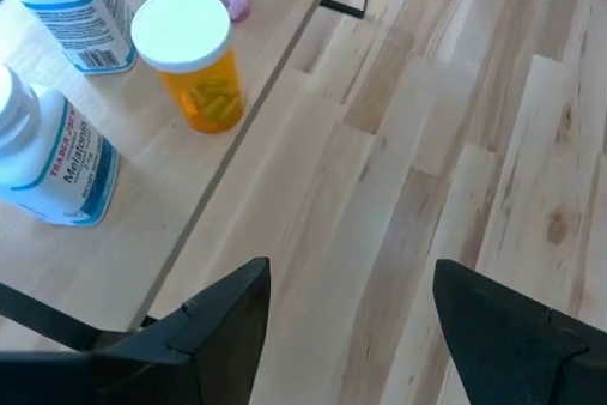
Q1. If the white bottle at (28, 152) shifted slightly right in the frame, would the horizontal distance between the white bottle at (28, 152) and the yellowish bottle at (182, 23) shrink?
A1. yes

Q2. If the items were listed from top to bottom as they appear in the image, would the yellowish bottle at (182, 23) come before the white bottle at (28, 152)?
A2. yes

Q3. Where would you grab the yellowish bottle at (182, 23), its left or right side, to pull it in toward the middle of the image?
A3. right

Q4. On which side of the white bottle at (28, 152), right or left as the camera sees it, should a brace go so it doesn't tip when the gripper pushes it sideways?
A4. left

